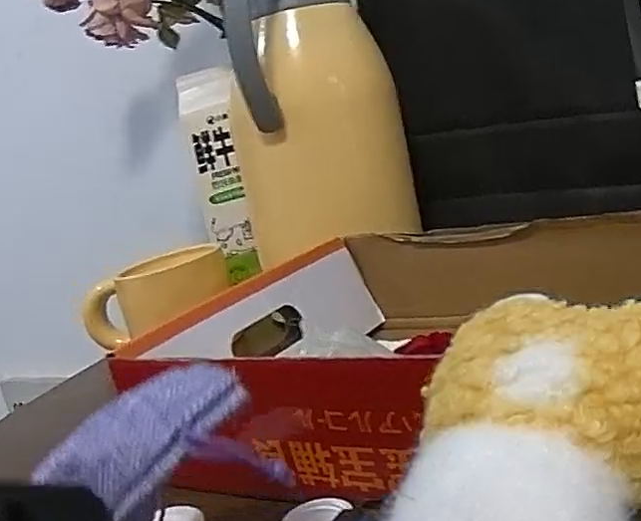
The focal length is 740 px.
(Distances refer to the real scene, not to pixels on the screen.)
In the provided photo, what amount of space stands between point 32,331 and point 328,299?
37.21 inches

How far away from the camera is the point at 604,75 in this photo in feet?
1.833

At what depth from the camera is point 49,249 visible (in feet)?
3.879

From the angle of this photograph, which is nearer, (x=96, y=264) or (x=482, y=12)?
(x=482, y=12)

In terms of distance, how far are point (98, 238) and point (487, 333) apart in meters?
1.027

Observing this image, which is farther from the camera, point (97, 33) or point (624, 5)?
point (97, 33)

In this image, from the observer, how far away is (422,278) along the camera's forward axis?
1.667ft

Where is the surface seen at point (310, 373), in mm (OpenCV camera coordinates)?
(-4, 42, 280)

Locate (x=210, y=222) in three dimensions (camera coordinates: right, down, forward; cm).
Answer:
(-10.9, -3.8, 72.9)

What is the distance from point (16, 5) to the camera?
3.568ft

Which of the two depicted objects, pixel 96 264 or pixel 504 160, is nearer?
pixel 504 160

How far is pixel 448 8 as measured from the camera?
633 mm

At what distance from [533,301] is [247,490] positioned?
21.3cm

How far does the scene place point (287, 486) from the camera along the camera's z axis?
0.312 meters

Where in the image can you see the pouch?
(144, 440)

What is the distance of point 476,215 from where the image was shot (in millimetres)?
657

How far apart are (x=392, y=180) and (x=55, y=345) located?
869 mm

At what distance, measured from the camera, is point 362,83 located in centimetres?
56.7
